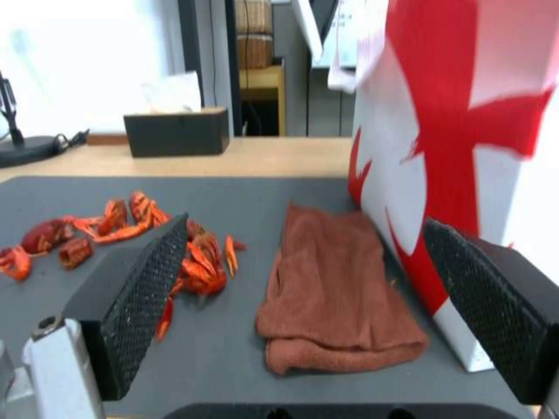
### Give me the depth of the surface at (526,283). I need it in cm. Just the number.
7.8

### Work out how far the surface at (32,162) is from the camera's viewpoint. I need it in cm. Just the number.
71.8

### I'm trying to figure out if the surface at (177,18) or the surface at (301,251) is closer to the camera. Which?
surface at (301,251)

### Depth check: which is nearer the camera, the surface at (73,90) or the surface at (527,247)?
surface at (527,247)

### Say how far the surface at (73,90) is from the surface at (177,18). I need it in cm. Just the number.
37.2

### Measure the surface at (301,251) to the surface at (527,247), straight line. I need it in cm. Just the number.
19.1

